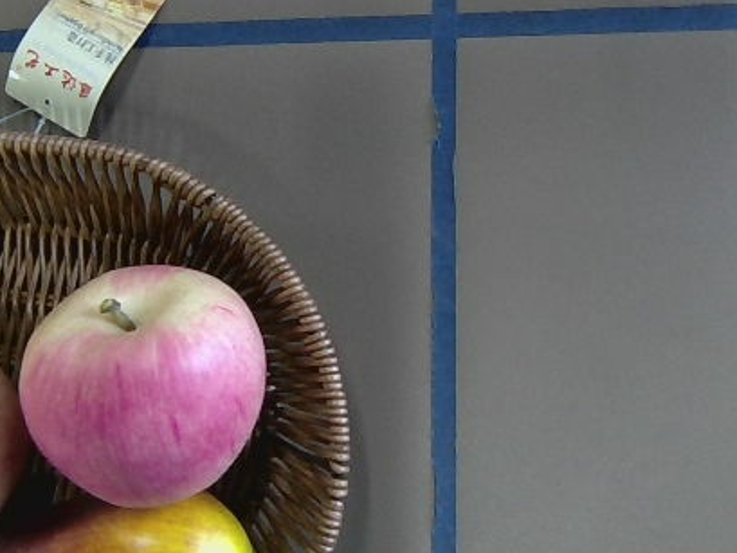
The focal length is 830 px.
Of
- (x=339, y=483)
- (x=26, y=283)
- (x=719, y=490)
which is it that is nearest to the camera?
(x=339, y=483)

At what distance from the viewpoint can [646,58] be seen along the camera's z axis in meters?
0.321

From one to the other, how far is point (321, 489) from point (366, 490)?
0.040 metres

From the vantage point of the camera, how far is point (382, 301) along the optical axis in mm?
343

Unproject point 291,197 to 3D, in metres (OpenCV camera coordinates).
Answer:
(-0.032, -0.033, 0.346)

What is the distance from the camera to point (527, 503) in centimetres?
34.0

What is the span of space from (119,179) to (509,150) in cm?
15.2

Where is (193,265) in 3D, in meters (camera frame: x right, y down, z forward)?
(-0.071, -0.005, 0.342)

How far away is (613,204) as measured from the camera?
1.073 ft

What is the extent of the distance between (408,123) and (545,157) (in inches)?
2.25

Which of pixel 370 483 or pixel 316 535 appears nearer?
pixel 316 535

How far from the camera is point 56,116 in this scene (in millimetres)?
351

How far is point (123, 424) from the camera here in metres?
0.266

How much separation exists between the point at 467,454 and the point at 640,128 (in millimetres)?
148

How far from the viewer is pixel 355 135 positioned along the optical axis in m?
0.340

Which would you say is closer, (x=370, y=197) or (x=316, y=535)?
(x=316, y=535)

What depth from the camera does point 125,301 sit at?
291 millimetres

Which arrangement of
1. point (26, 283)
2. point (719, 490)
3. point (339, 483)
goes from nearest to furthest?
1. point (339, 483)
2. point (719, 490)
3. point (26, 283)

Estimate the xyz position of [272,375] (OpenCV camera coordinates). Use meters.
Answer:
(-0.037, 0.039, 0.332)

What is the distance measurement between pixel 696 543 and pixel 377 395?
138 mm

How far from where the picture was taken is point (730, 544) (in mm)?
330

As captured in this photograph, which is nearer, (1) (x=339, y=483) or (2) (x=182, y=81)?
(1) (x=339, y=483)

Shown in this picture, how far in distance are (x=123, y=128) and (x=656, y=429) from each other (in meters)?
0.252
